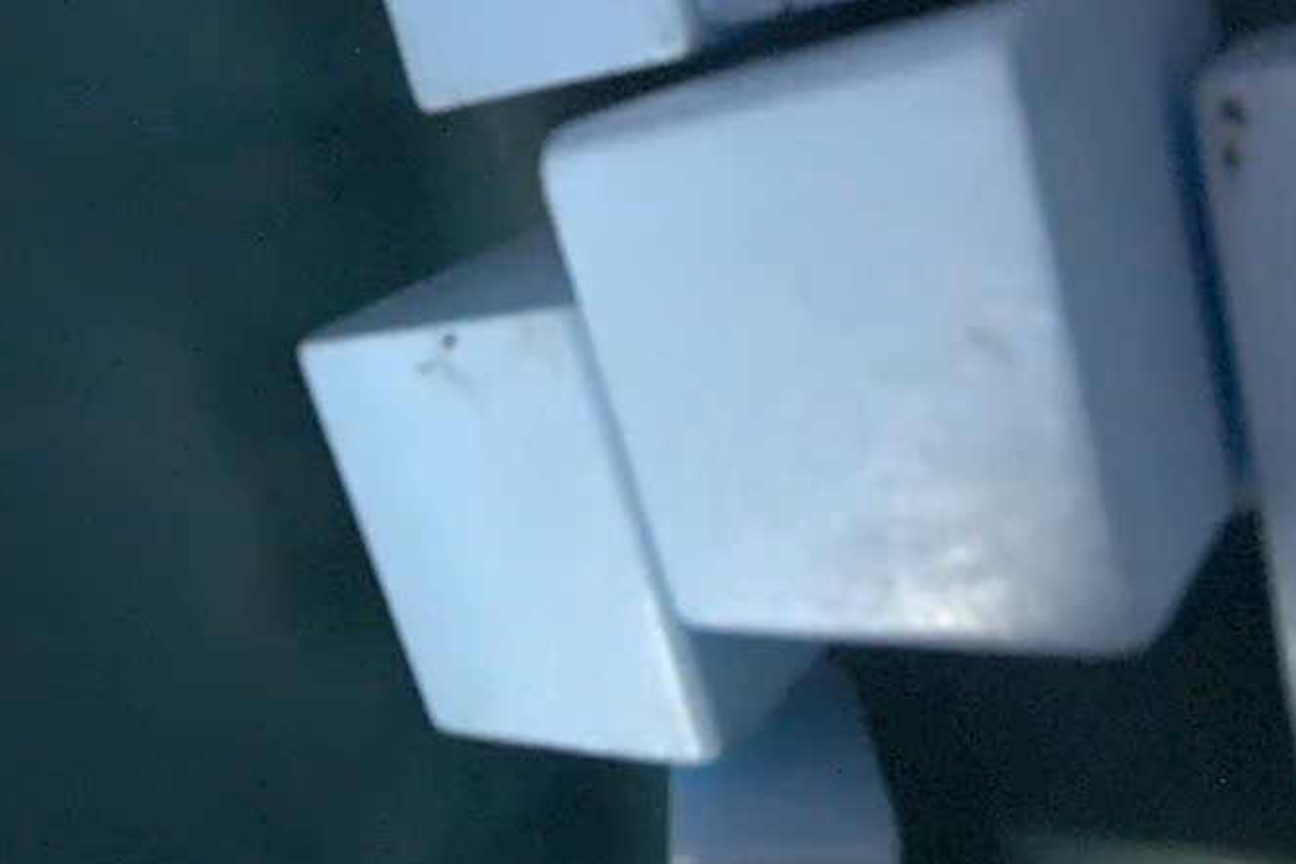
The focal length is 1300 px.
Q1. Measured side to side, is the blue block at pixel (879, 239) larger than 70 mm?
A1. No

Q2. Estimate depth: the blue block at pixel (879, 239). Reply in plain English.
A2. Along the camera's viewing axis, the blue block at pixel (879, 239) is 6.5 cm out.

